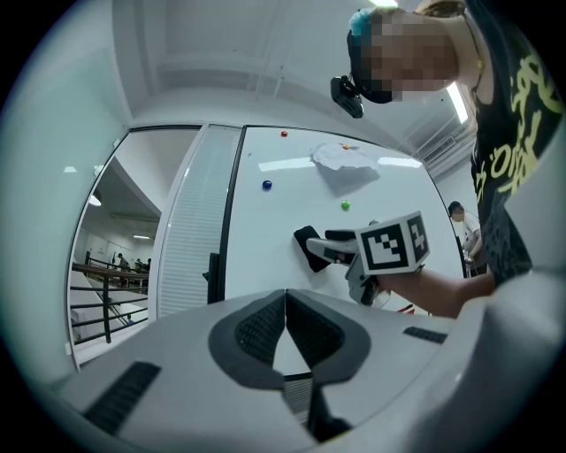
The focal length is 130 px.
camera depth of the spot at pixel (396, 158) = 0.499 metres
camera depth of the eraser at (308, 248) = 0.274 metres
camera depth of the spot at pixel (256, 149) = 0.415 metres
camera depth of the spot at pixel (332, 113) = 1.517 metres
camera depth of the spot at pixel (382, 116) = 1.374 metres
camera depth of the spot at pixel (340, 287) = 0.297 metres
